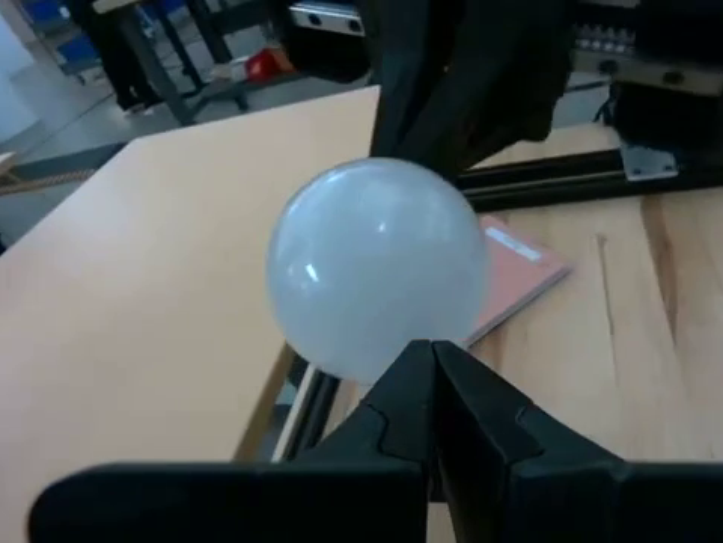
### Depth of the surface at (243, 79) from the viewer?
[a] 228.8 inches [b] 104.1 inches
[b]

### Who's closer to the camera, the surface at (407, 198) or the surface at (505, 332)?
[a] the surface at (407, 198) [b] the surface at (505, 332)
[a]

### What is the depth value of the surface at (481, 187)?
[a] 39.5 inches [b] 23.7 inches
[b]

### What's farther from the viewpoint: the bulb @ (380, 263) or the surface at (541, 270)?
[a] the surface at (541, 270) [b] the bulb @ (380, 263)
[a]

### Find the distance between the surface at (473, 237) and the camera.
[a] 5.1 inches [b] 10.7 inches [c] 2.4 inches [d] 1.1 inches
[a]

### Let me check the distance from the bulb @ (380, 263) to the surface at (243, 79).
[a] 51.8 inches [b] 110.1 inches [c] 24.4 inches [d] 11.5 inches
[b]

